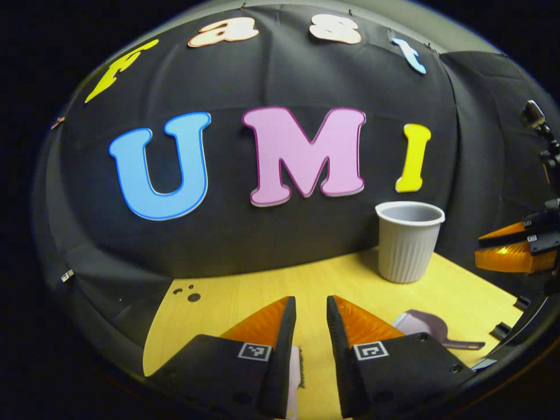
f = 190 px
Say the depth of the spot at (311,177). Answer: 20.1 in
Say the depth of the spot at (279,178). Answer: 19.6 in
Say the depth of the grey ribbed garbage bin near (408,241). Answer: 17.1 in
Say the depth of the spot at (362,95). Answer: 16.3 in
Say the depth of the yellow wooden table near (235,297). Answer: 23.2 in
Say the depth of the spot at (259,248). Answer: 24.0 in
